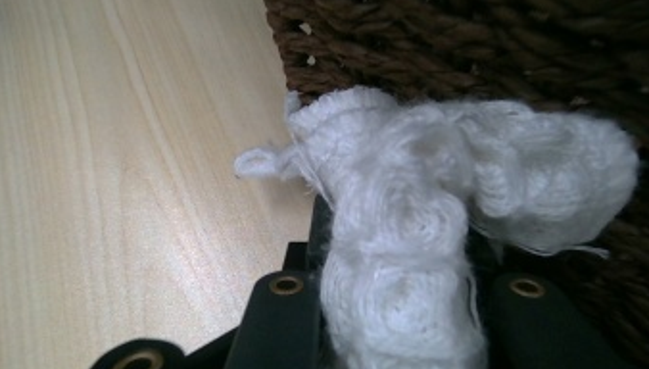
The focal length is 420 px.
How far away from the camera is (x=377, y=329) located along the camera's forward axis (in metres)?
0.061

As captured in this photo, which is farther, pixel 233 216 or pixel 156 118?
pixel 156 118

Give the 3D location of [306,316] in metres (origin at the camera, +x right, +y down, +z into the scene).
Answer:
(-0.003, 0.021, 0.066)

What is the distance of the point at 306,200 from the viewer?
0.138 m

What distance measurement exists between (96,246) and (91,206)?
0.051 ft

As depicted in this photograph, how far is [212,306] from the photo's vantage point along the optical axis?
12.5 centimetres

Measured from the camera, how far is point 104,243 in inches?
5.44

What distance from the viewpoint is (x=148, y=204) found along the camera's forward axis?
0.468ft

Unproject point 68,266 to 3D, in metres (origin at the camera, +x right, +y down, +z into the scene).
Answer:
(-0.082, 0.026, 0.136)

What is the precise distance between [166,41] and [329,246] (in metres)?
0.136

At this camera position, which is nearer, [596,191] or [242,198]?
[596,191]

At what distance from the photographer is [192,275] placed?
0.130 m

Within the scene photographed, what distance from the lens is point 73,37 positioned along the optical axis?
183 mm

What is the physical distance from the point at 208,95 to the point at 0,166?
79mm

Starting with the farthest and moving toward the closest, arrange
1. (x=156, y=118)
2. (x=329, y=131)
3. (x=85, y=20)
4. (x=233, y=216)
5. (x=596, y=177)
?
(x=85, y=20) > (x=156, y=118) > (x=233, y=216) > (x=329, y=131) > (x=596, y=177)

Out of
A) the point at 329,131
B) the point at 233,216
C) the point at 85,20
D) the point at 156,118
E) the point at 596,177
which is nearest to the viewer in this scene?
the point at 596,177

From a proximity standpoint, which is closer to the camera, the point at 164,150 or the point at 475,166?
the point at 475,166

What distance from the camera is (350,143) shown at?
3.10 inches

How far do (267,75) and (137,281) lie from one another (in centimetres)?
8.7

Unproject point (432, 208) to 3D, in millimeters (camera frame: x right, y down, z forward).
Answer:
(17, 4, 66)

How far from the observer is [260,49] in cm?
17.0

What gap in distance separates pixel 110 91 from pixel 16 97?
0.039m

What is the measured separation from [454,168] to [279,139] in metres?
0.090
